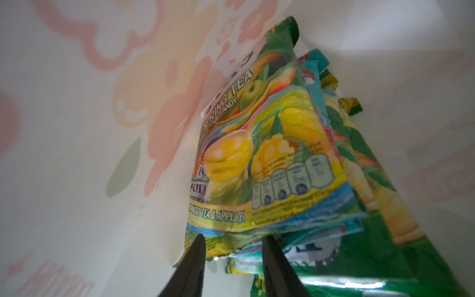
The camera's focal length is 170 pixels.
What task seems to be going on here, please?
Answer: The gripper seems to be reaching towards the colourful packets, perhaps to pick one up.
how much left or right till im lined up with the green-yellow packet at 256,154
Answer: Right 0.6 in
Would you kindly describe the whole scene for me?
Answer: Some colourful, glossy packets lie overlapping on a pale surface, seen at a tilted angle. A pale area with pinkish shapes fills the left side, and dark gripper tips reach in from the bottom edge. The lighting is dim and parts of the image are blurry.
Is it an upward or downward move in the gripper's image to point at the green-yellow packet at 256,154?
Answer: Up
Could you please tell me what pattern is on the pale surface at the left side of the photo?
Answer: It has a blurry floral-looking pattern in soft pink, with a touch of muted green.
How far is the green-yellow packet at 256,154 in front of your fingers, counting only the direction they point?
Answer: 1.0 in
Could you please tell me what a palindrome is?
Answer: A palindrome is a word or phrase that reads the same forwards and backwards, such as "level".
